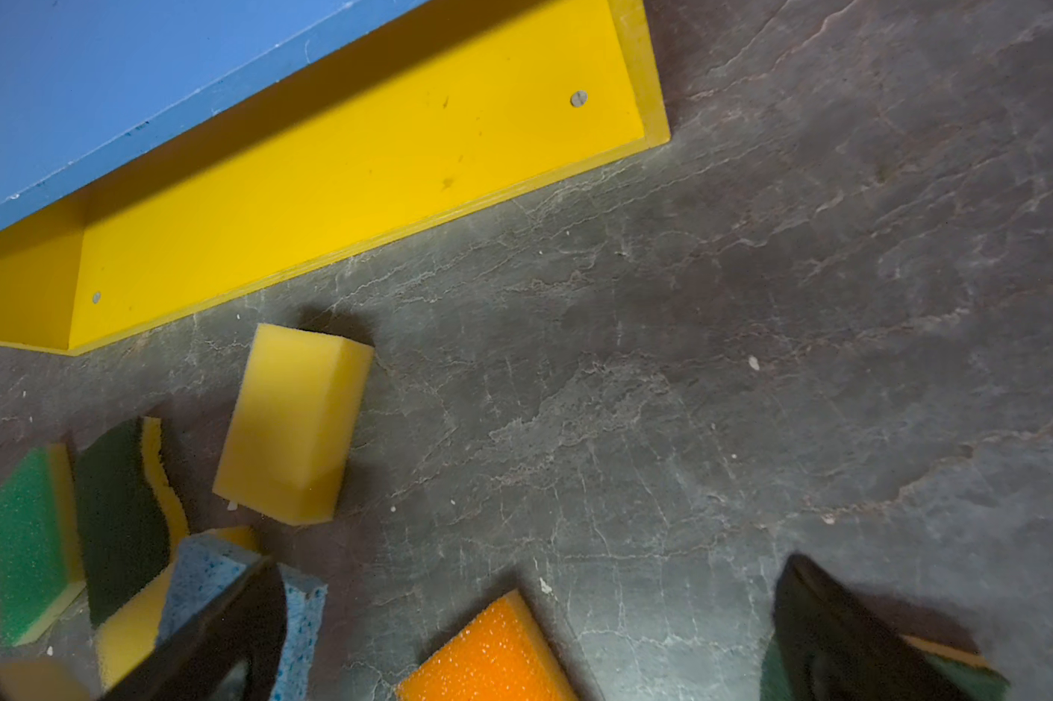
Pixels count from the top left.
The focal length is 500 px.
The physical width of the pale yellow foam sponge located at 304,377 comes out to 75 mm.
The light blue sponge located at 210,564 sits 225 mm from the camera.
